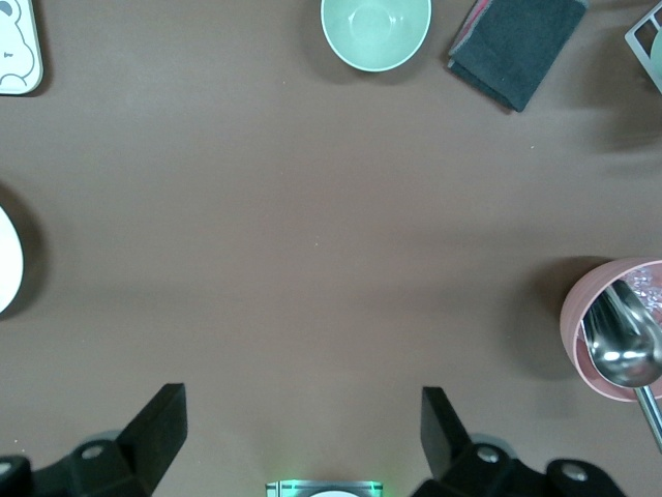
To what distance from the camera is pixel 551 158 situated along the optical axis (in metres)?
0.53

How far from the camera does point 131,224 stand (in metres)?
0.54

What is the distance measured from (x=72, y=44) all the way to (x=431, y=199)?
486 millimetres

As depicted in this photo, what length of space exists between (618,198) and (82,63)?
0.72 m

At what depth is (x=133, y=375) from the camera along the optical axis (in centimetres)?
59.8

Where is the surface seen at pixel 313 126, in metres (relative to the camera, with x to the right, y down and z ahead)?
(-0.025, -0.157, 0.510)

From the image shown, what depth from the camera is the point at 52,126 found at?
1.654ft

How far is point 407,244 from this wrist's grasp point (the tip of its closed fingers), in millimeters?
411

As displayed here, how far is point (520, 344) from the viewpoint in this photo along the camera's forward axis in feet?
1.96

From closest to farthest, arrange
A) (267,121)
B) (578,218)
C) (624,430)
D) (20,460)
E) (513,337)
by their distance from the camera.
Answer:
(20,460), (267,121), (578,218), (513,337), (624,430)

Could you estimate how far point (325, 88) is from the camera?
499 millimetres

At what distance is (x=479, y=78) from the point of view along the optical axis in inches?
18.92

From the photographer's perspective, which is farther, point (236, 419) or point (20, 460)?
point (236, 419)

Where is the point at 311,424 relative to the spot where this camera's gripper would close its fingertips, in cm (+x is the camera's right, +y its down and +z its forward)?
(-2.3, 21.3, 46.3)

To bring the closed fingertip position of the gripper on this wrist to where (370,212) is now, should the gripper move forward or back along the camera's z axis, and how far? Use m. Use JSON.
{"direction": "forward", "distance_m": 0.377}

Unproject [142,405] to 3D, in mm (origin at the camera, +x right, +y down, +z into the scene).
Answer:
(-295, 239, 612)

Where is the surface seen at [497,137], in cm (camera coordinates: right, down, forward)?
(21.2, -14.7, 51.8)

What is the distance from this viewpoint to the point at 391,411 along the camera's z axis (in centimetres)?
62.3

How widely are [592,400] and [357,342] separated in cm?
38.6

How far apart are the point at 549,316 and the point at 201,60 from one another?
0.59 metres

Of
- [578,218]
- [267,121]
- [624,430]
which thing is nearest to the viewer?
[267,121]

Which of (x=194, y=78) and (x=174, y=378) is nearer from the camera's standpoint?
(x=194, y=78)

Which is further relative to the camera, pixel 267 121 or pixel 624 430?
pixel 624 430

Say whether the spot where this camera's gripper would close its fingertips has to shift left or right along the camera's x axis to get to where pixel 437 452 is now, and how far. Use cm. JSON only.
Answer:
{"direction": "right", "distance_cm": 4.3}

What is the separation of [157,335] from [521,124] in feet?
1.91

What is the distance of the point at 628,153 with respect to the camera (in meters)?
0.53

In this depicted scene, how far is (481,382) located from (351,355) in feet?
0.68
